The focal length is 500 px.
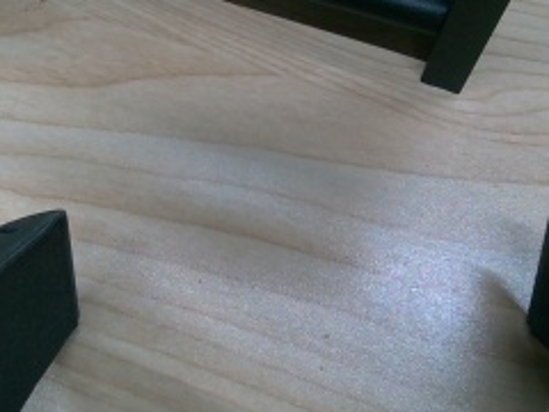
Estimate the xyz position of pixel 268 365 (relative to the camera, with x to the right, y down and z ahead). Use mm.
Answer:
(-1, 27, 86)

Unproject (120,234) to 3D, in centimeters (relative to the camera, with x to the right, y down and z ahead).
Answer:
(-3.0, 0.6, 9.6)

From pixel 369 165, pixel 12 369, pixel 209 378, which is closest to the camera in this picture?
pixel 12 369

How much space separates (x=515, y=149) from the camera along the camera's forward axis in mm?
108

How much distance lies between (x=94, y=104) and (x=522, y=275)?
0.095 m

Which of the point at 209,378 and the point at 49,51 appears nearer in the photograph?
the point at 209,378

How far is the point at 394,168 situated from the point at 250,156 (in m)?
0.030

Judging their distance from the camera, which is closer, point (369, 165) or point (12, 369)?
point (12, 369)

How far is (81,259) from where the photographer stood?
9.3 centimetres

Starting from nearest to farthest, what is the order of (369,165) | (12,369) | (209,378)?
(12,369)
(209,378)
(369,165)

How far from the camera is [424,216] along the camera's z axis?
10.0 cm

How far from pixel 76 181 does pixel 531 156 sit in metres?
0.096

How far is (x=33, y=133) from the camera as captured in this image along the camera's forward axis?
0.105 meters

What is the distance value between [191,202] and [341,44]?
0.178 feet

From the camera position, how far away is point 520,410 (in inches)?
3.35

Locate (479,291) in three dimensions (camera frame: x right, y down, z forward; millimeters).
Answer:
(38, 16, 94)

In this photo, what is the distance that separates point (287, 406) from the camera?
0.083 metres

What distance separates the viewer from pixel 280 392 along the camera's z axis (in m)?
0.084

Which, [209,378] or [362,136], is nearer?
[209,378]

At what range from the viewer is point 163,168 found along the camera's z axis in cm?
10.3

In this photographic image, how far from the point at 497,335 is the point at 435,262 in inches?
0.65

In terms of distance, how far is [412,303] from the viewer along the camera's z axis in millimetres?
92
